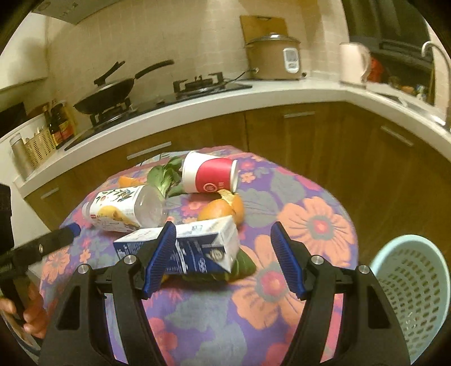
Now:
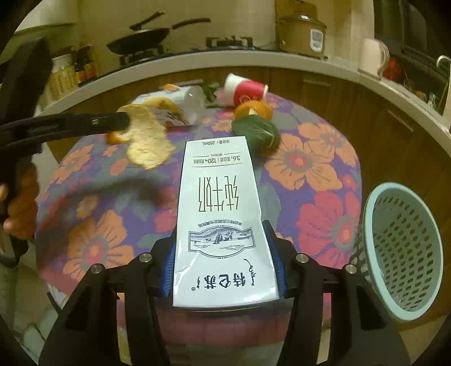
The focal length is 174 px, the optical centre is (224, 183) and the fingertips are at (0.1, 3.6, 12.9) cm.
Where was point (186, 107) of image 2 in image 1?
[138, 218]
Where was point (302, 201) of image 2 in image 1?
[271, 341]
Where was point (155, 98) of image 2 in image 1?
[108, 207]
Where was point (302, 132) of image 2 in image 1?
[283, 223]
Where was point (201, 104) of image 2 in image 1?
[160, 201]
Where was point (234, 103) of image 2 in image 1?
[198, 191]
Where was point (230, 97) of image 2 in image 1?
[193, 186]
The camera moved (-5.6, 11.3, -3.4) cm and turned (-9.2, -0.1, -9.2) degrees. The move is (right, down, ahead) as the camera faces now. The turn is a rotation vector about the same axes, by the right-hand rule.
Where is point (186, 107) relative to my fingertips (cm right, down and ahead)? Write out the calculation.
Same point in image 1: (138, 218)
Lens distortion: too large to triangulate
Depth ≈ 25.0 cm
Right of the camera ≈ -6.0 cm
Down from the camera ≈ -11.9 cm
Offset = (right, down, depth) - fingertips = (-6.0, -11.9, 25.0) - (0.1, 3.6, 12.9) = (-6.1, -15.5, 12.1) cm
Between the fingers? no
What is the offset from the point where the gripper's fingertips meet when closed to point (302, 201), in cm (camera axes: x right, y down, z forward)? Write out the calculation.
Same point in image 1: (271, 341)
Lens distortion: too large to triangulate
Depth ≈ 16.0 cm
Right of the camera ≈ 7.7 cm
Down from the camera ≈ 1.8 cm
Offset = (right, down, depth) - fingertips = (7.7, 1.8, 16.0) - (0.1, 3.6, 12.9) = (7.6, -1.8, 3.1) cm
Between the fingers? no
